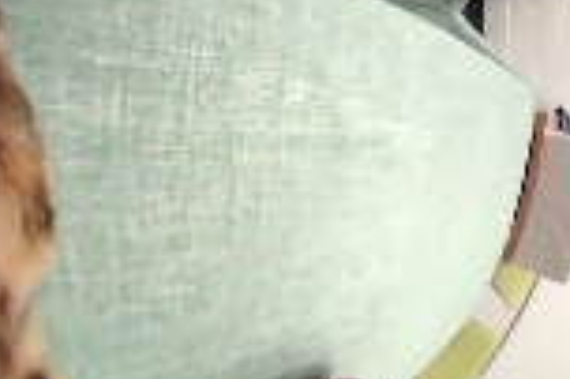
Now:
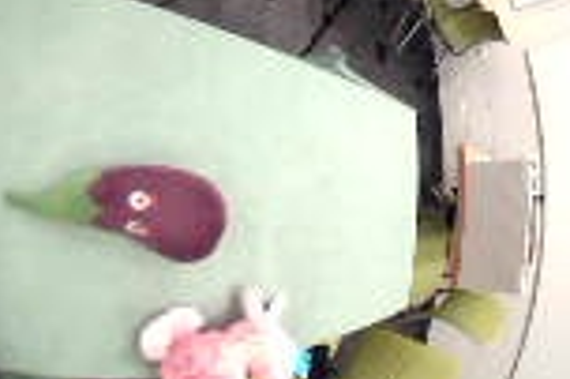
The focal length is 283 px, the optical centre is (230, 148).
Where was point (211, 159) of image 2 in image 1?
[390, 331]
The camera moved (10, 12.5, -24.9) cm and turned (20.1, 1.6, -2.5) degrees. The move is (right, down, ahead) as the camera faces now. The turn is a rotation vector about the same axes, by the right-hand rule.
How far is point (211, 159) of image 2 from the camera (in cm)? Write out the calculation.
Same point in image 1: (390, 331)
Lens distortion: too large to triangulate
Depth by eye ~ 33.1 cm
